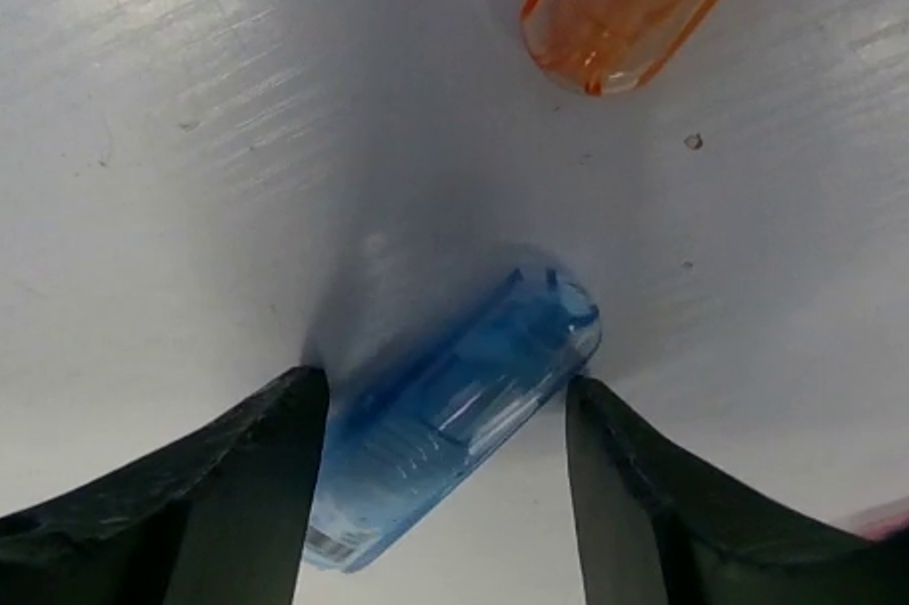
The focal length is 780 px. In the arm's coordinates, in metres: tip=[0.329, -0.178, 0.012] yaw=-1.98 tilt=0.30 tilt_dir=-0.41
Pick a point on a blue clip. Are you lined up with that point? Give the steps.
Blue clip: at (483, 385)
Where the gripper would land: (440, 389)
Offset right in the picture ≈ 0.008 m
Offset up in the picture ≈ 0.011 m
Picture right, in the arm's axes = (cos(yaw), sin(yaw)) = (cos(-1.98), sin(-1.98)) = (-0.398, -0.917)
Picture up, in the arm's axes = (-sin(yaw), cos(yaw)) = (0.917, -0.398)
Move = offset right · picture right + offset up · picture up = 0.008 · (-0.398, -0.917) + 0.011 · (0.917, -0.398) = (0.007, -0.012) m
New position = tip + move = (0.329, -0.178) + (0.007, -0.012) = (0.336, -0.190) m
Length of the move = √(0.007² + (-0.012)²) = 0.014 m
Lined up (within 0.02 m)? 0.014 < 0.02, so yes
